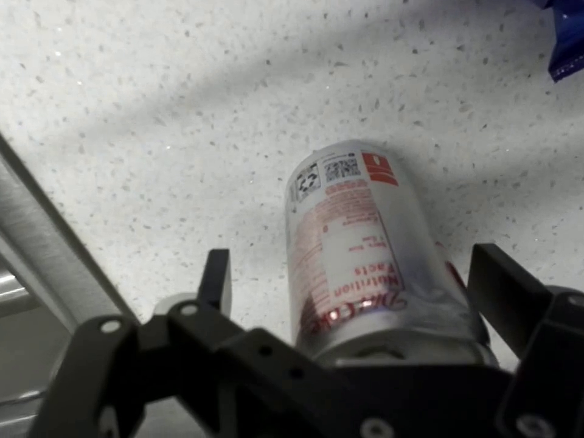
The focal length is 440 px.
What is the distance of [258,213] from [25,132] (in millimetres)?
109

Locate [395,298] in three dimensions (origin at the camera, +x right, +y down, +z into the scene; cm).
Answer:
(2.8, 2.2, 12.4)

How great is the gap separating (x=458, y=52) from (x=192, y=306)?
0.461 feet

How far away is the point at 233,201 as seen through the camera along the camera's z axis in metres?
0.21

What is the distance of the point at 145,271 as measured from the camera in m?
0.23

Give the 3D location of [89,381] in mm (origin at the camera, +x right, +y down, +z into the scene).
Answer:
(-40, 32, 86)

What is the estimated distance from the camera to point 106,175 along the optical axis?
0.20m

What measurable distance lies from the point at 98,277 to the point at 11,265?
46 mm

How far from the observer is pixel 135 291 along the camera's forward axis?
0.795 feet

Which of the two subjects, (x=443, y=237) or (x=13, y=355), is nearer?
(x=443, y=237)

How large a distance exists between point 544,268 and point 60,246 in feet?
0.82

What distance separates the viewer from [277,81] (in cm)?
17.9

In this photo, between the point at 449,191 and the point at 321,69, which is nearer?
the point at 321,69

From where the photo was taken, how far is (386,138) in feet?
0.64

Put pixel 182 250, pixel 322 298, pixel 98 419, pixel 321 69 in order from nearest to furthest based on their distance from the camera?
pixel 98 419, pixel 322 298, pixel 321 69, pixel 182 250

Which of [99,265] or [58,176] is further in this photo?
[99,265]

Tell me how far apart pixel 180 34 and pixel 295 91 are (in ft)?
0.16

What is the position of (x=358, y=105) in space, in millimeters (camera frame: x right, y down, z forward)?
(28, -47, 187)

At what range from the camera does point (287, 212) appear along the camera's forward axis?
7.21 inches

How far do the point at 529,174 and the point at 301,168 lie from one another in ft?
0.35

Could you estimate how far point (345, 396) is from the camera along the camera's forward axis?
76mm

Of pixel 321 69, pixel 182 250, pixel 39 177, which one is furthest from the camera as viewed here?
pixel 182 250

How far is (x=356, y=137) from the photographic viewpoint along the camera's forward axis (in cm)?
19.5
